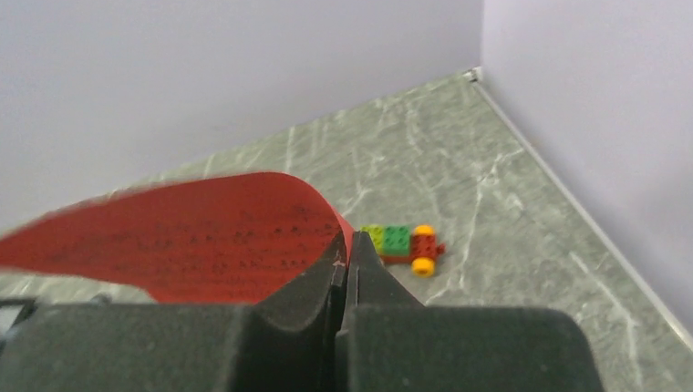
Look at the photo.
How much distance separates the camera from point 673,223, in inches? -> 15.7 inches.
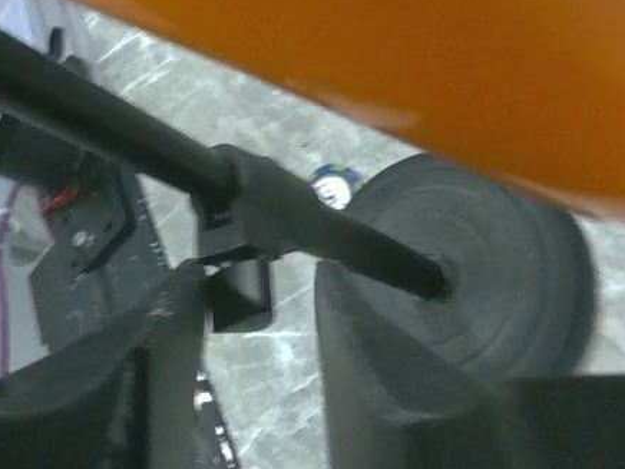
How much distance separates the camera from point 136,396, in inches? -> 3.2 inches.
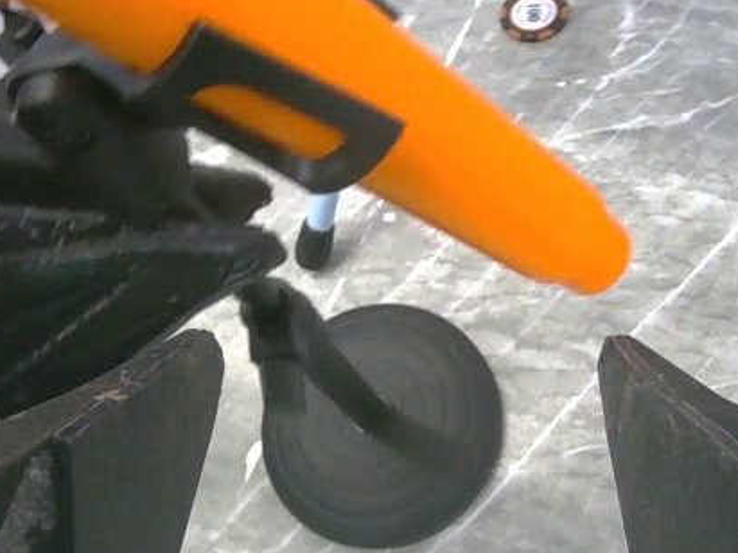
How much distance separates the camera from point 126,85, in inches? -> 5.5 inches.
